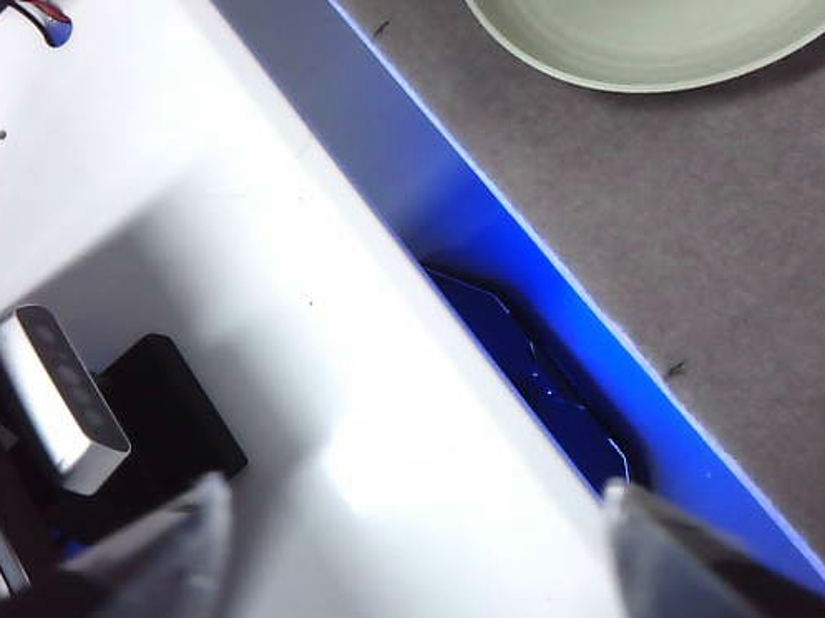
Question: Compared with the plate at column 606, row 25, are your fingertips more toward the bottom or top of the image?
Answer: bottom

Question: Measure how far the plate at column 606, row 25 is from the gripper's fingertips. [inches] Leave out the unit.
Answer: 10.9

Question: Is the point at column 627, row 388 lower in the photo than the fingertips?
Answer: no

